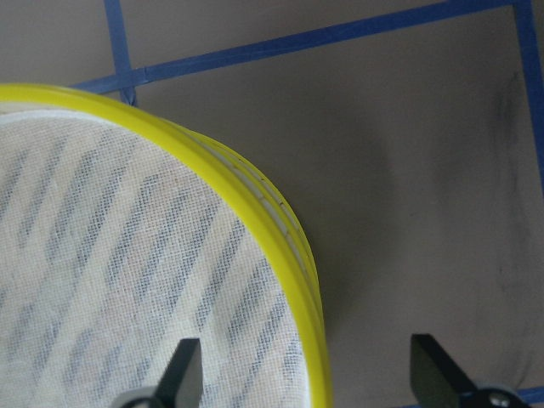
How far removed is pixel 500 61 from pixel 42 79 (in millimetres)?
280

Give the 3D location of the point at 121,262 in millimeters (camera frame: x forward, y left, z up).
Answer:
(162, 64, -25)

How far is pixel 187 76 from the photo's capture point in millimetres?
242

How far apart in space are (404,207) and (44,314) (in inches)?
7.59

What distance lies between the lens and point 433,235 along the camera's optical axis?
0.235 meters

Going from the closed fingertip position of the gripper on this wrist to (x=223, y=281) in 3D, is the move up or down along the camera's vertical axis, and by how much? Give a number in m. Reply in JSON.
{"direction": "up", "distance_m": 0.028}

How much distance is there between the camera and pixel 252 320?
15.7 centimetres

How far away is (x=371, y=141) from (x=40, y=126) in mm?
170

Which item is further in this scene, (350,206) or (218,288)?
(350,206)

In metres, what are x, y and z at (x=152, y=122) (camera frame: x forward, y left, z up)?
(0.125, 0.039, 0.025)

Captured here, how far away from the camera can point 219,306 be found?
0.521 feet

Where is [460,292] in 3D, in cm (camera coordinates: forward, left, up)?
(23.5, -11.0, -5.5)

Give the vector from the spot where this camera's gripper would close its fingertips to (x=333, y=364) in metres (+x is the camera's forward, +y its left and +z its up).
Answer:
(0.084, -0.024, -0.041)

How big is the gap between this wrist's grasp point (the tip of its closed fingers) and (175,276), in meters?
0.060

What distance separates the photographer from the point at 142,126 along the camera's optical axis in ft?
0.404

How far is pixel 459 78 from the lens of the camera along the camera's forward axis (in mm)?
229

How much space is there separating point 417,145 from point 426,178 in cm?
2.0

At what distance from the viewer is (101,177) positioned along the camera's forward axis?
0.522ft

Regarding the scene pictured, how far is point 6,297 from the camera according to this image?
0.166m

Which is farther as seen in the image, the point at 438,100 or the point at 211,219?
the point at 438,100

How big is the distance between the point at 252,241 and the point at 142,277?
0.158ft

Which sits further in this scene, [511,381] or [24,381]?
[511,381]

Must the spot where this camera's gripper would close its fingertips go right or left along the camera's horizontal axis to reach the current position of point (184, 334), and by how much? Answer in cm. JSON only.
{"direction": "left", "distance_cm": 4.9}

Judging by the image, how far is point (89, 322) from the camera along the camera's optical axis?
164 millimetres

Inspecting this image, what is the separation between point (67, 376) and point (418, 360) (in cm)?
14.2
